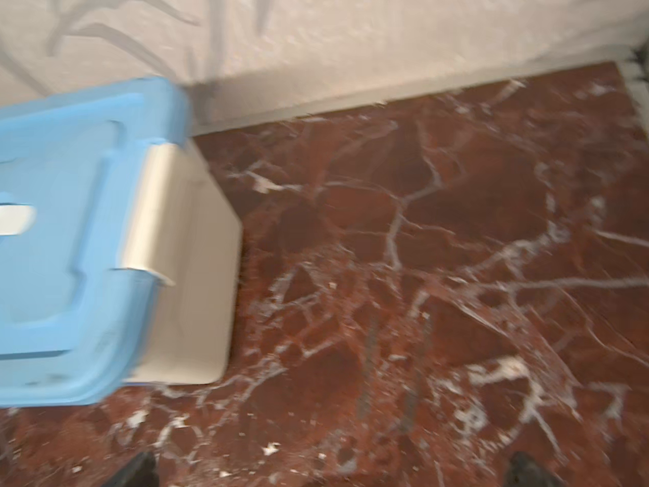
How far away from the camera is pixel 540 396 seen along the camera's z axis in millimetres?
292

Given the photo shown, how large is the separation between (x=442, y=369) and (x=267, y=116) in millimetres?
408

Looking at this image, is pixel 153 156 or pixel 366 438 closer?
pixel 153 156

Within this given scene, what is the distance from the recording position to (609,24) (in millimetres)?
432

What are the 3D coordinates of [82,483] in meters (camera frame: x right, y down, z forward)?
(-0.254, 0.236, 0.346)

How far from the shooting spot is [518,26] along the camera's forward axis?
438 mm

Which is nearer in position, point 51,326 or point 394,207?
point 51,326

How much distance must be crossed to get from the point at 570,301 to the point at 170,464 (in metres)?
0.42

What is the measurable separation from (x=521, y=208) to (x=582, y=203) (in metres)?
0.06

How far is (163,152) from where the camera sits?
0.26 m

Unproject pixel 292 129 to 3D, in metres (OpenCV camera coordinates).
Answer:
(-0.044, -0.145, 0.487)

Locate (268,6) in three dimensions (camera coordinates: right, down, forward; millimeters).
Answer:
(-65, -256, 422)

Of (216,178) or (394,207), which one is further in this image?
(216,178)

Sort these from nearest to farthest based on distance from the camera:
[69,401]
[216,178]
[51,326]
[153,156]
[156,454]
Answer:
[69,401], [51,326], [153,156], [156,454], [216,178]

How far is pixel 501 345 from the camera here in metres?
0.32

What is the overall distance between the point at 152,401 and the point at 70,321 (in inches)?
7.66

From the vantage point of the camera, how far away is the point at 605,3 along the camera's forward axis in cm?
41.3

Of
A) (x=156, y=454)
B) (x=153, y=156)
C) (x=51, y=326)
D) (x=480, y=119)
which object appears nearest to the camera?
(x=51, y=326)

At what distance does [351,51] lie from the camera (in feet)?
1.53

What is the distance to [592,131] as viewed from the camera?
0.39 metres

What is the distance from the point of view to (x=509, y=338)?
0.32 metres

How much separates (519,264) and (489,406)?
0.441 feet

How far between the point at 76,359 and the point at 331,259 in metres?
0.25
